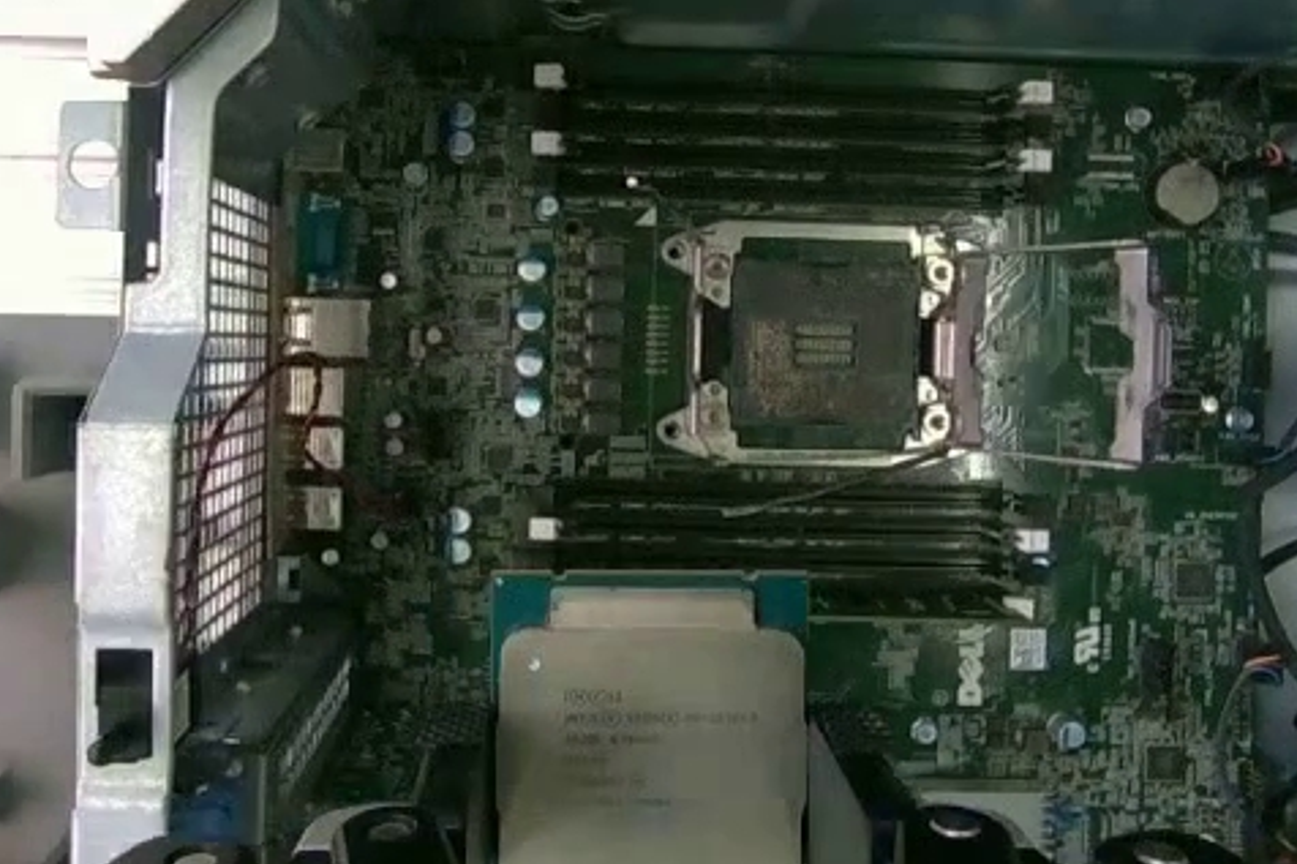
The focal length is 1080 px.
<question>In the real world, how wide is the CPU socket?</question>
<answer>Just about 8.7 centimeters.</answer>
